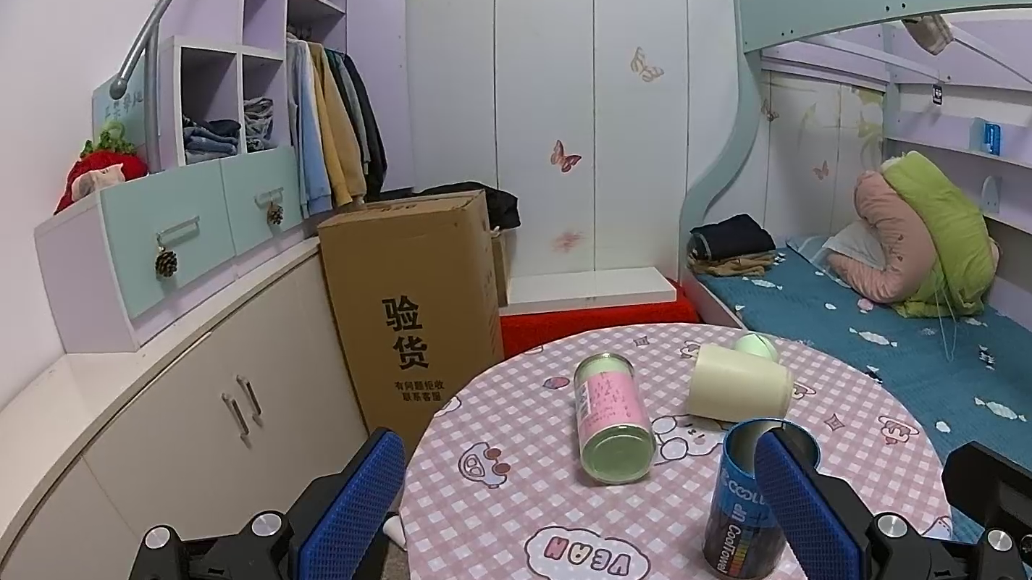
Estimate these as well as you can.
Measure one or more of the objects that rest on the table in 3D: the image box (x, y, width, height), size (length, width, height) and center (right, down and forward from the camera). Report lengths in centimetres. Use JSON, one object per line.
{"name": "light green round lid", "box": [582, 427, 73, 57], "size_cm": [5.8, 0.7, 5.7], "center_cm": [8.6, 14.7, 35.3]}

